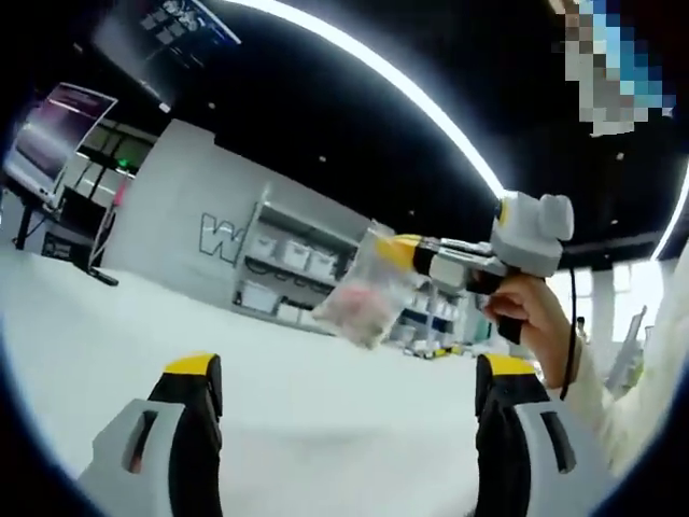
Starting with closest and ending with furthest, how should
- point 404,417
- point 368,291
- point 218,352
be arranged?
point 368,291 < point 404,417 < point 218,352

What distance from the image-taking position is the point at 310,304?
10.518ft

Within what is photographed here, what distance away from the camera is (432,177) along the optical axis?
110.51 inches

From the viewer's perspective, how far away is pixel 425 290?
3.618 meters

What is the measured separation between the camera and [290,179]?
3227 mm

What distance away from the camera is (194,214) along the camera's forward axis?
7.597 feet

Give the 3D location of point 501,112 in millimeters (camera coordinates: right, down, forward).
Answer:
(1577, -1499, 1583)

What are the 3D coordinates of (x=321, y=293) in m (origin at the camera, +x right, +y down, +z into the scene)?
(-0.394, 0.521, 3.335)

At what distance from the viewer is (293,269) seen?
7.772 ft

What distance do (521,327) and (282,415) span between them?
0.885 ft

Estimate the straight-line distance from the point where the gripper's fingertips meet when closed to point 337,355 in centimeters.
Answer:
64.9

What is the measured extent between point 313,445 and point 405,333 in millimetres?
3467

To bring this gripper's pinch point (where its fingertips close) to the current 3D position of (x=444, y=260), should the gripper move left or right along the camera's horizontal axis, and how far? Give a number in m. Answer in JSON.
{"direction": "right", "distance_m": 0.086}

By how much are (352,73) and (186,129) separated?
2288 millimetres

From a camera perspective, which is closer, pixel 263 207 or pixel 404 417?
pixel 404 417

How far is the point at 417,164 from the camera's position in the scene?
8.738ft

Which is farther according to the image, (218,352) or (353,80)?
(353,80)

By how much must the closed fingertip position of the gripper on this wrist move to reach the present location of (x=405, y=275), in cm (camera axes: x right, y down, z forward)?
(5.9, -3.4, 9.5)

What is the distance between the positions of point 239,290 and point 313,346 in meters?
1.952

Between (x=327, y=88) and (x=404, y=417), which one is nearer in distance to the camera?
(x=404, y=417)

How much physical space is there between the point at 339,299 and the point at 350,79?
235.4 centimetres

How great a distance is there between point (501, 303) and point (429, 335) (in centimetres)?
360.9

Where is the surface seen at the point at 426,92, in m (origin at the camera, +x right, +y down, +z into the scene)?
(0.631, -1.329, 1.388)

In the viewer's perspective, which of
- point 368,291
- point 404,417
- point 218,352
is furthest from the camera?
point 218,352

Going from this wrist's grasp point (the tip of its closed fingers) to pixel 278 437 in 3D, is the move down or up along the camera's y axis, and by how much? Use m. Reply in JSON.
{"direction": "down", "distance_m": 0.112}

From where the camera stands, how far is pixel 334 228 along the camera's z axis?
355.6cm

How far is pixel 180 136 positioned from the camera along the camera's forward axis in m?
2.091
